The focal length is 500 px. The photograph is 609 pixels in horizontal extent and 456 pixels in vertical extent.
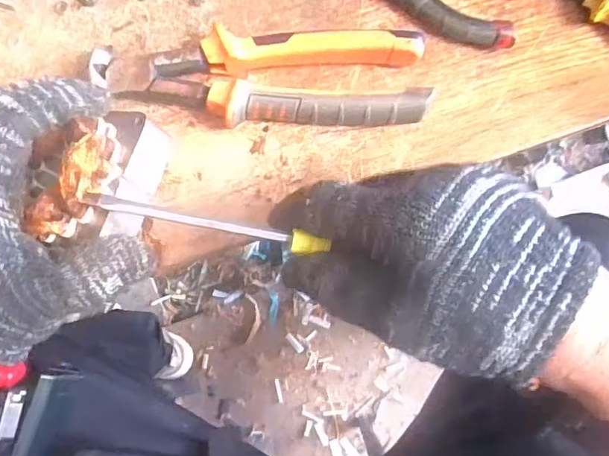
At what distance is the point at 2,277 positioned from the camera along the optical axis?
0.223 metres

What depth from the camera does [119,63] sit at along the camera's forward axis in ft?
0.994

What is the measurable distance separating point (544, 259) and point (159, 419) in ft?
1.268

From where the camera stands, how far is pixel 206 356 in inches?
37.43

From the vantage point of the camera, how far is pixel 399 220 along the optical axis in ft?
0.653

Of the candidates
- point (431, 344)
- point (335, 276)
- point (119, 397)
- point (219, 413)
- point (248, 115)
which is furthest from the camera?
point (219, 413)

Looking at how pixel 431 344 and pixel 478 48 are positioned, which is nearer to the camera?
pixel 431 344

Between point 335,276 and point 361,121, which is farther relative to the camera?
point 361,121

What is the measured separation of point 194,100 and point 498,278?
0.651 feet

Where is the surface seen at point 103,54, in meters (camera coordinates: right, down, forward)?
(-0.118, -0.100, 0.299)

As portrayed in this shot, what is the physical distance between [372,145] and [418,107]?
3.5cm

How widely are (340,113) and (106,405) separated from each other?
1.131 ft

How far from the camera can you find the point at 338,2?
331mm

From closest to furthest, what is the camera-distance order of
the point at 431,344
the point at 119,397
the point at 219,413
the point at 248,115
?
the point at 431,344 < the point at 248,115 < the point at 119,397 < the point at 219,413

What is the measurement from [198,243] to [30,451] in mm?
158

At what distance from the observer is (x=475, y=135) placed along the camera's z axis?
32.1 centimetres

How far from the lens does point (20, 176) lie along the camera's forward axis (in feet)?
0.790

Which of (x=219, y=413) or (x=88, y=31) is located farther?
(x=219, y=413)

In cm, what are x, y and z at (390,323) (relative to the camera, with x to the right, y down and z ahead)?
(3.5, 4.0, 20.5)

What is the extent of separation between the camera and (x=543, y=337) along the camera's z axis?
18.9cm

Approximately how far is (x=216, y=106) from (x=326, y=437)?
2.591 ft

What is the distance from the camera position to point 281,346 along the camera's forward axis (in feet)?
3.148

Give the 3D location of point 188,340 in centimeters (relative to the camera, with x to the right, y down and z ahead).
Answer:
(-22.9, 22.4, 96.8)
